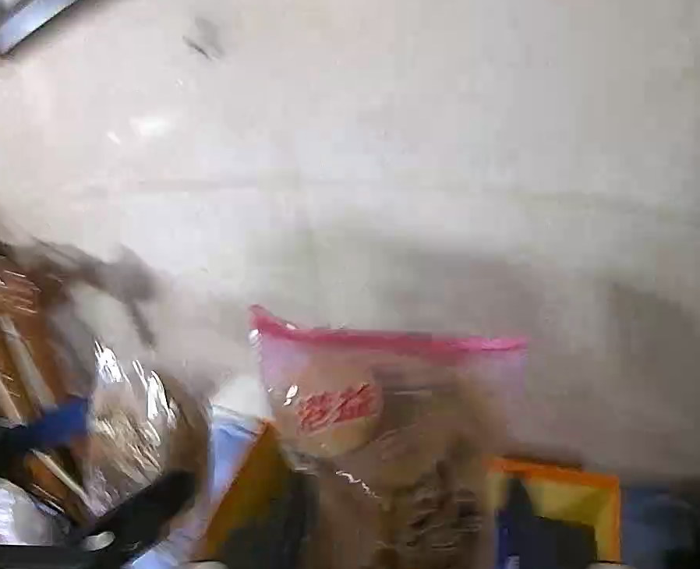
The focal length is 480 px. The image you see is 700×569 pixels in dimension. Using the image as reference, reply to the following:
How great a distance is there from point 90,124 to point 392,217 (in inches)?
13.47

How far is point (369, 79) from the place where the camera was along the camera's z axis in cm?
30.6

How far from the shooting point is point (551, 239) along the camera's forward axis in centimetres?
31.3

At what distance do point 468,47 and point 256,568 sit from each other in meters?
0.289

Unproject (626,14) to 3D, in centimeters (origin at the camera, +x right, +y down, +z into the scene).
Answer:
(14.7, -16.3, 21.0)

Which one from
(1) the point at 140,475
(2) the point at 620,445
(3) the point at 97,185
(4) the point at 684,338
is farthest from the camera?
(3) the point at 97,185

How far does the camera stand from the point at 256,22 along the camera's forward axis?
0.311 meters

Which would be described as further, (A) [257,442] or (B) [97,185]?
(B) [97,185]

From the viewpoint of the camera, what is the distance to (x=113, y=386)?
24.5 centimetres

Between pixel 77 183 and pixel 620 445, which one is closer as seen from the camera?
pixel 620 445

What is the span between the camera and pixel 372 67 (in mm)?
300

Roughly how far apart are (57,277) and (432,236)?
23.73 inches

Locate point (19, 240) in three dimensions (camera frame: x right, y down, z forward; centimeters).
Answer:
(-54.5, -9.4, 65.6)

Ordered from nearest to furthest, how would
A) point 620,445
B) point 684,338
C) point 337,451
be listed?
point 337,451, point 684,338, point 620,445

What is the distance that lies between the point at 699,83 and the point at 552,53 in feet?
0.297

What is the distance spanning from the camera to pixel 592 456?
1.329 ft

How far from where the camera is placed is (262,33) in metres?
0.315

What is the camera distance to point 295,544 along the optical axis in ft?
0.276

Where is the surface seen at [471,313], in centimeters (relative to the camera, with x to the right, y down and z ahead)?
(9.7, 2.3, 37.8)

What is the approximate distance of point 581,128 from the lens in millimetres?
263

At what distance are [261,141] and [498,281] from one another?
215mm

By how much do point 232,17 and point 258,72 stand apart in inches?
1.99

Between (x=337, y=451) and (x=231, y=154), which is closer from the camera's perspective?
(x=337, y=451)
